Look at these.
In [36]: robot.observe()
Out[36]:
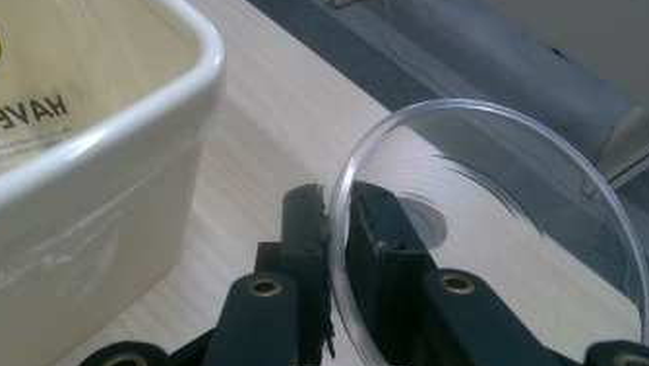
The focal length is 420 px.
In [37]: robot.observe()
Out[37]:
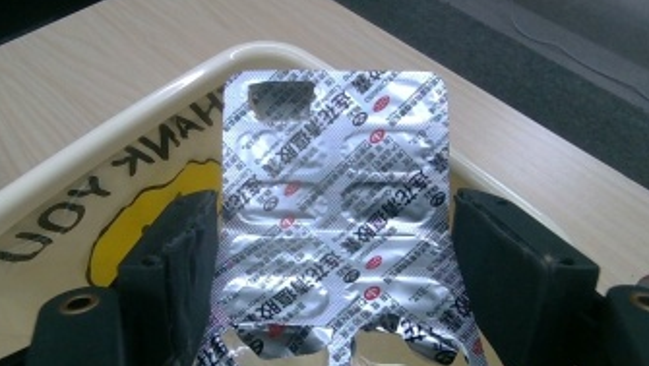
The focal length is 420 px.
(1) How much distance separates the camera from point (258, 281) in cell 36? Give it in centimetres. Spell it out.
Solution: seven centimetres
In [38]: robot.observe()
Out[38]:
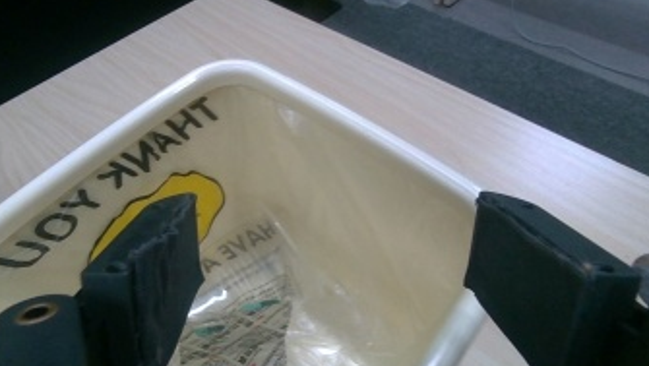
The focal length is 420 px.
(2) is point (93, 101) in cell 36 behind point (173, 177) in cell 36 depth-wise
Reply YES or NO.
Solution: YES
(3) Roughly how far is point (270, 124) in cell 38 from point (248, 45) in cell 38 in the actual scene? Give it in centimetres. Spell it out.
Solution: twenty-eight centimetres
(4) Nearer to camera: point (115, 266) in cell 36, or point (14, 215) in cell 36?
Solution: point (14, 215) in cell 36
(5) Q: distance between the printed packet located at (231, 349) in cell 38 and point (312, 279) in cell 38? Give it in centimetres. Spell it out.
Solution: seven centimetres
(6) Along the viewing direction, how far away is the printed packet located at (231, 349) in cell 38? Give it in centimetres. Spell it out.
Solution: twenty-five centimetres
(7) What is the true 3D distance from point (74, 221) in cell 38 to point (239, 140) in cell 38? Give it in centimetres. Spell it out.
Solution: nine centimetres
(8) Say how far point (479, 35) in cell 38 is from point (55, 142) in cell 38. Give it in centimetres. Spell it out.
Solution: one hundred forty-one centimetres
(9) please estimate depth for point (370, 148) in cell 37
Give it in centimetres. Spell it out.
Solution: nine centimetres
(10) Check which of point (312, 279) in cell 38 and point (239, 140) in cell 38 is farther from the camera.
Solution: point (312, 279) in cell 38
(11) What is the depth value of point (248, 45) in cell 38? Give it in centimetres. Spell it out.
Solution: forty-five centimetres
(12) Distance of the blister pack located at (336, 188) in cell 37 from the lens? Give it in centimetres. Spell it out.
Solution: nine centimetres
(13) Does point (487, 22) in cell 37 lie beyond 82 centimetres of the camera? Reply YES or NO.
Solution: YES
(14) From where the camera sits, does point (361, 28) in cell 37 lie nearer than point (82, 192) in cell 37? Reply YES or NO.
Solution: NO
